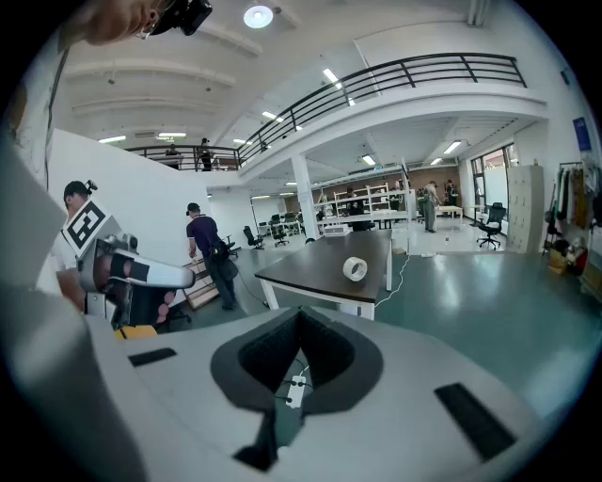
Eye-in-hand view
[request] Give me the range from the camera to the spot at pixel (181, 180).
[reply] 7.0 ft
[request] Estimate how far from the lens the spot at pixel (346, 120) is.
[reply] 7.7 ft
[request] What's the 3D distance the spot at pixel (360, 285) to the spot at pixel (257, 268)?
[reply] 11.3 ft
[request] camera-to-spot at pixel (257, 268) minus camera-to-spot at pixel (427, 294)?
[reply] 7.5 ft
[request] If you stretched a string from the spot at pixel (280, 133) straight to the spot at pixel (346, 120), how long would it be?
[reply] 7.5 ft
[request] depth from camera for the spot at pixel (280, 133)
[reply] 12.4 ft
[request] Please tell me the depth of the spot at pixel (412, 281) as seen from the camera.
[reply] 5.7 ft
